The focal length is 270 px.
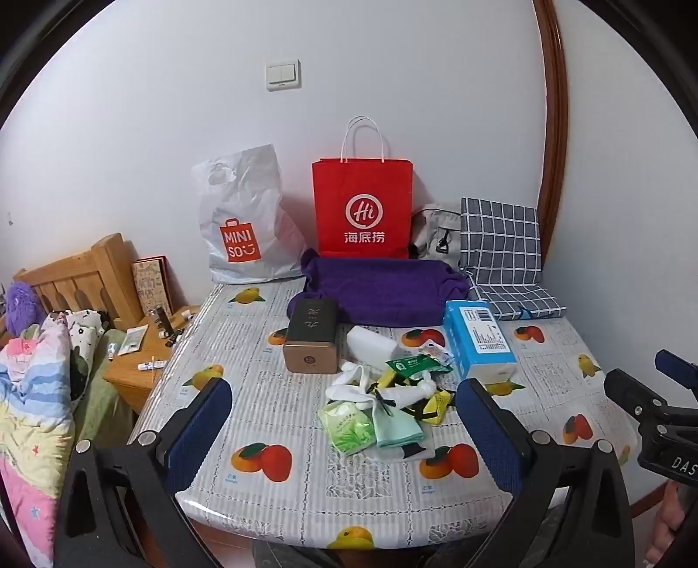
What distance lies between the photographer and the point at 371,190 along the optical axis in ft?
1.865

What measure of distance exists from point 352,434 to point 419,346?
217 mm

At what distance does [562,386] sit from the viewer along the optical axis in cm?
35.7

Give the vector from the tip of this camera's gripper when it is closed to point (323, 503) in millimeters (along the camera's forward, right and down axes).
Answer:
(123, -25, 201)

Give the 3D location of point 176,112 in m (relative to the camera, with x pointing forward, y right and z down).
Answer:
(0.509, -0.488, -0.554)

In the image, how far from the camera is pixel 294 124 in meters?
0.574

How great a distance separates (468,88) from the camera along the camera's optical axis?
1.631ft

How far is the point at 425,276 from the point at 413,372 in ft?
1.068

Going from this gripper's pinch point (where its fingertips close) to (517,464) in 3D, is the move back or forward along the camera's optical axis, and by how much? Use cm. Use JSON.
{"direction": "back", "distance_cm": 7.6}

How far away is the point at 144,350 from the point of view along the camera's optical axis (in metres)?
0.675

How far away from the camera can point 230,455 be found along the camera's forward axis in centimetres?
29.7

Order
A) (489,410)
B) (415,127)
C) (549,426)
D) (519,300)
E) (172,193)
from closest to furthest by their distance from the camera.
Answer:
(489,410) < (549,426) < (519,300) < (415,127) < (172,193)

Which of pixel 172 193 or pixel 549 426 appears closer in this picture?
pixel 549 426

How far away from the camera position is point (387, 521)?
9.15 inches

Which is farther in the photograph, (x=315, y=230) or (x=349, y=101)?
(x=315, y=230)

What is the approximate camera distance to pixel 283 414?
0.357 m

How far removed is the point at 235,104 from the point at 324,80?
24.4 centimetres

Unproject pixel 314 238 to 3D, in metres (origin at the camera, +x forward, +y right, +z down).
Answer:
(0.754, -0.087, -0.188)

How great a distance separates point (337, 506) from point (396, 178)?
0.614 metres

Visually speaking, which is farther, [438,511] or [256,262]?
[256,262]

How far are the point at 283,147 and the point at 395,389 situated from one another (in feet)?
2.078

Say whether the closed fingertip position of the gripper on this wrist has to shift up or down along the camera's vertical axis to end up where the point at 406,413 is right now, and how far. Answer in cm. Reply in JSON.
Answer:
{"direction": "down", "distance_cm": 11.2}

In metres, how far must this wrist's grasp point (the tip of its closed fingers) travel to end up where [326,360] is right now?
0.280

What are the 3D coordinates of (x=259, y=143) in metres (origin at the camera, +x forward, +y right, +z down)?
(0.598, -0.228, -0.425)

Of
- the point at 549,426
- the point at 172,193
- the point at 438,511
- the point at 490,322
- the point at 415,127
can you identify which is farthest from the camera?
the point at 172,193

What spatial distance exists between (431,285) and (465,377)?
27.9 centimetres

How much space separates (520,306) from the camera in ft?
1.688
